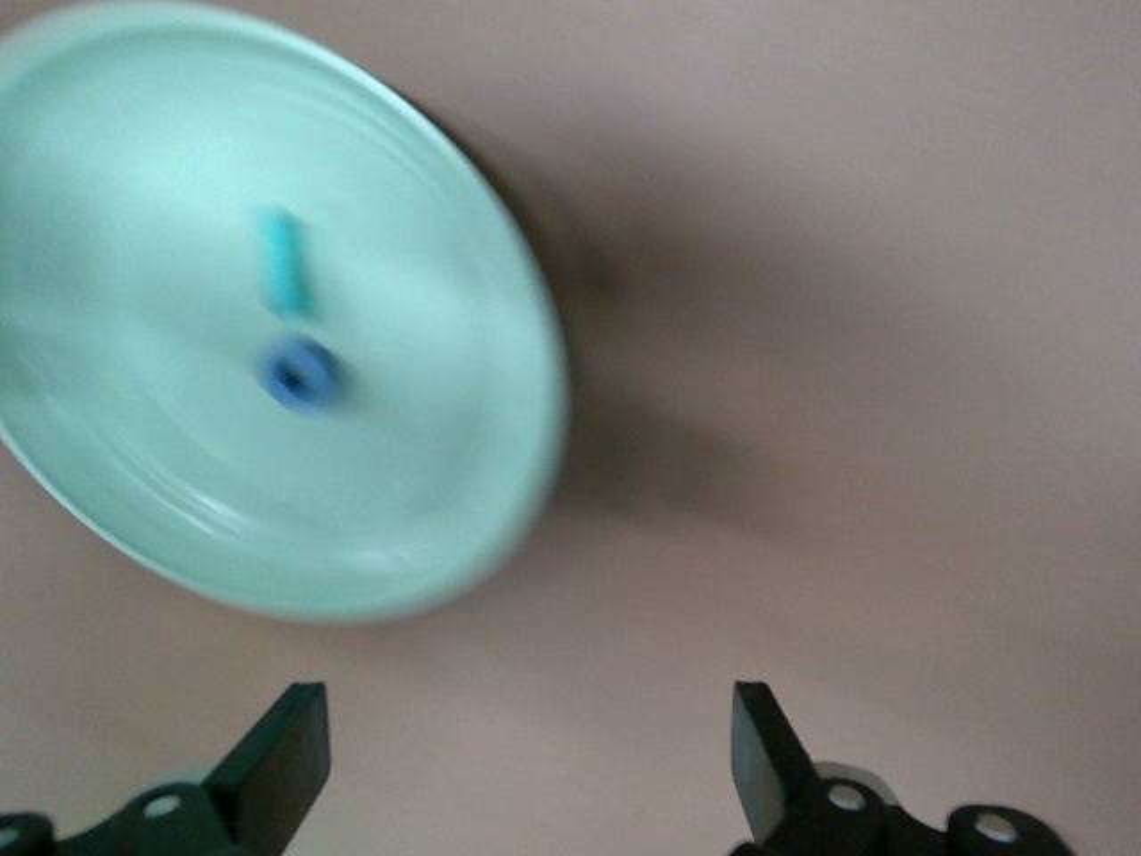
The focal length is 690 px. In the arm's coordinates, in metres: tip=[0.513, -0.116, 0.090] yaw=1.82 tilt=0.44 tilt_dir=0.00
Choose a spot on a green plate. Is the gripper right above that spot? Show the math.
Green plate: at (143, 464)
Where the gripper would land: (578, 473)
Gap right in the picture ~ -0.161 m
Gap up in the picture ~ 0.003 m
Picture right, in the arm's axes = (cos(yaw), sin(yaw)) = (cos(1.82), sin(1.82)) = (-0.247, 0.969)
Picture up, in the arm's axes = (-sin(yaw), cos(yaw)) = (-0.969, -0.247)
Move = gap right * picture right + gap up * picture up = -0.161 * (-0.247, 0.969) + 0.003 * (-0.969, -0.247) = (0.037, -0.157) m
Goal = tip + move = (0.513, -0.116) + (0.037, -0.157) = (0.550, -0.273) m
Distance to move = sqrt(0.037**2 + (-0.157)**2) = 0.161 m
Lined up (within 0.02 m)? 0.161 >= 0.02, so no
